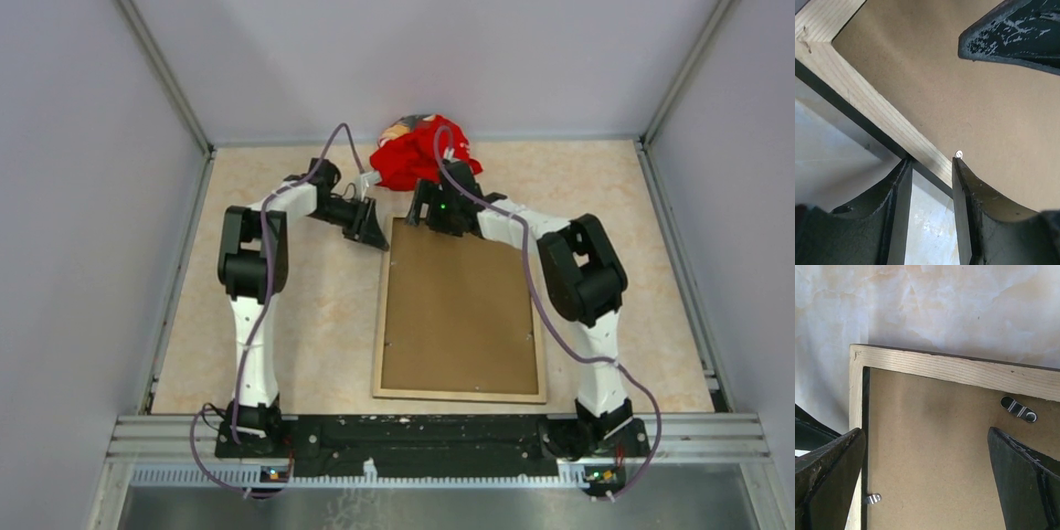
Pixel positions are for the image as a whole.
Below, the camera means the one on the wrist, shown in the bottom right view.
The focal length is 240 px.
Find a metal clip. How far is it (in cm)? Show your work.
Pixel: (1018, 408)
Endpoints: (1001, 399), (1035, 420)
Apparent span = √((1035 - 1001)² + (420 - 399)²) = 40 px
Actual span ≈ 2.3 cm
Distance = focal length · actual span / apparent span = 240 · 2.3 / 40 = 13.8 cm
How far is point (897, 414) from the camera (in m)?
0.18
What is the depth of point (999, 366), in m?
0.13
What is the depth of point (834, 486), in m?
0.10
